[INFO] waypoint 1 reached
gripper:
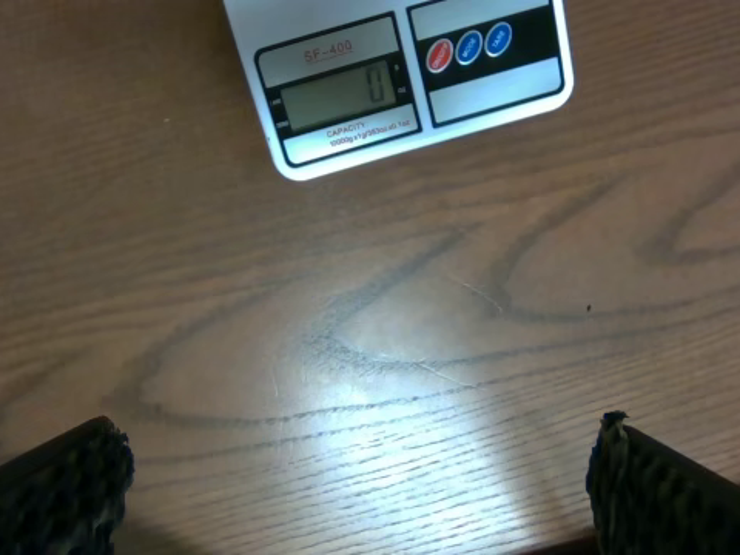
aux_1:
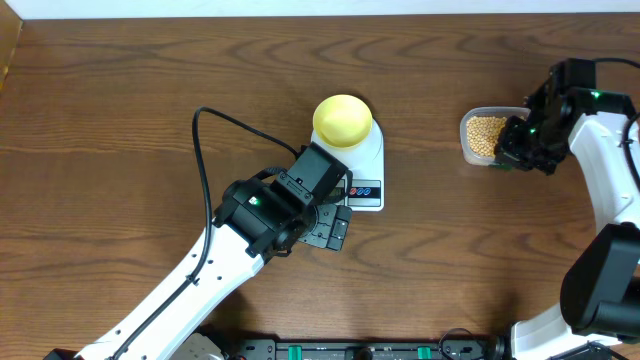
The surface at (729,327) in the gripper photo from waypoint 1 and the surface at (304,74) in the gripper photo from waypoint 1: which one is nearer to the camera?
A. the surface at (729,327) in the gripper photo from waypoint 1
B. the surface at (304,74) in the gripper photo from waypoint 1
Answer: B. the surface at (304,74) in the gripper photo from waypoint 1
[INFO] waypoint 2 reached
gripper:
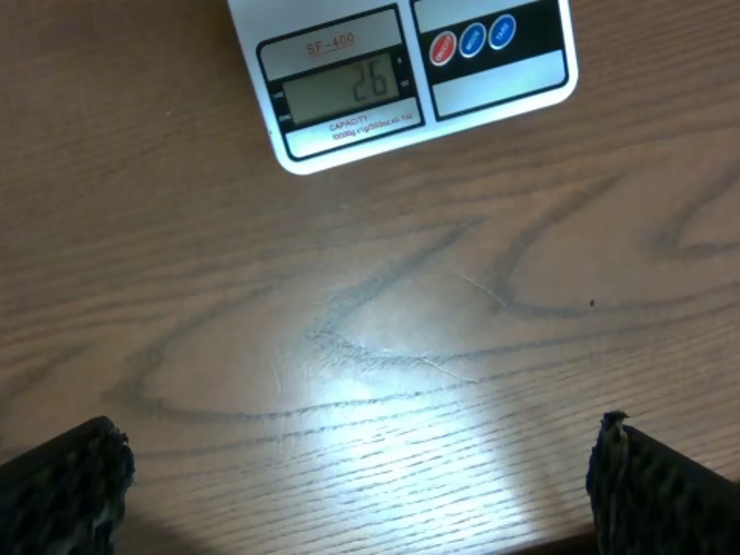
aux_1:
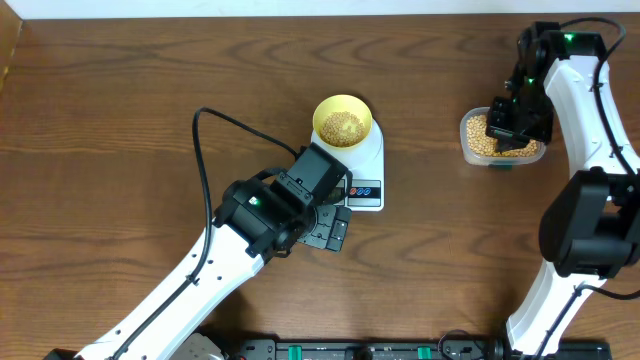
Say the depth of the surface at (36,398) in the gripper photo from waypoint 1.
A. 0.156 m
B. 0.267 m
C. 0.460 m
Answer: B. 0.267 m
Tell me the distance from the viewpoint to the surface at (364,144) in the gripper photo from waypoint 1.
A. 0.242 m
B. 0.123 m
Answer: A. 0.242 m
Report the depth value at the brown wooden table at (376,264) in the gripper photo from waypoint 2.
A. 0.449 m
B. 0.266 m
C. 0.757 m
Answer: B. 0.266 m
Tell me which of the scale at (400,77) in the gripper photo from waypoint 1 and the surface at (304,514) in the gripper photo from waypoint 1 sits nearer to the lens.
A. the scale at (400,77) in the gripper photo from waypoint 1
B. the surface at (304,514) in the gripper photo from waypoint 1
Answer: A. the scale at (400,77) in the gripper photo from waypoint 1
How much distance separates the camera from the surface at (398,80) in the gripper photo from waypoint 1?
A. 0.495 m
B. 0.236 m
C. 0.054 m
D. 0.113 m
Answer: B. 0.236 m
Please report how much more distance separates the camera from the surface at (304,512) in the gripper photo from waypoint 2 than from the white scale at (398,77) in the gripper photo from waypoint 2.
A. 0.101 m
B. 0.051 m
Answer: B. 0.051 m
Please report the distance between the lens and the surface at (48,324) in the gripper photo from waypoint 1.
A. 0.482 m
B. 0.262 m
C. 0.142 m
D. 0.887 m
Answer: B. 0.262 m
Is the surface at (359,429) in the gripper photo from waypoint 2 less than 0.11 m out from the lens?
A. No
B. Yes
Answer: A. No
